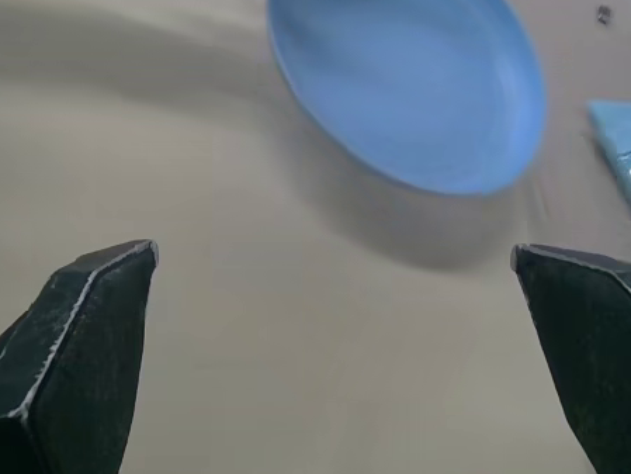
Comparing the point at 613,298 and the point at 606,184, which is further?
the point at 606,184

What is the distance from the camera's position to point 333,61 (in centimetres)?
33.6

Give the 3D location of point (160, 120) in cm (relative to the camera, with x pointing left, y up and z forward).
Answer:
(8.5, 6.4, 29.8)

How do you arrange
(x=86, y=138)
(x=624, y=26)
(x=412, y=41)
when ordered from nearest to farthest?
(x=86, y=138) → (x=412, y=41) → (x=624, y=26)

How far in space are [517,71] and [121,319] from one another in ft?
1.237

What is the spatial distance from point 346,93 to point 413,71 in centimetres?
6.2

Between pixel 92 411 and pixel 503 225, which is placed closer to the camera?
pixel 92 411

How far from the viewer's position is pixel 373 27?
361 millimetres

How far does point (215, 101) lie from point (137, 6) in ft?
0.273

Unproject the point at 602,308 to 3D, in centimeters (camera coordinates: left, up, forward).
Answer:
(-3.9, -1.0, 7.8)

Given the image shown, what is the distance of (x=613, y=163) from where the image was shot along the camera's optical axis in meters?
0.462

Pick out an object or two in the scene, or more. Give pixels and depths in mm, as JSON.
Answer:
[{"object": "plate", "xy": [415, 58], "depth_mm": 369}]

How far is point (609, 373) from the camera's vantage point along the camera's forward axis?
0.077 meters

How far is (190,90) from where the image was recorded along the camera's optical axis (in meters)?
0.314

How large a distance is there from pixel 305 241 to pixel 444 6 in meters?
0.215

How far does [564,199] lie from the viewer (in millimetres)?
425

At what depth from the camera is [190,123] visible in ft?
0.998

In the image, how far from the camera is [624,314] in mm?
73
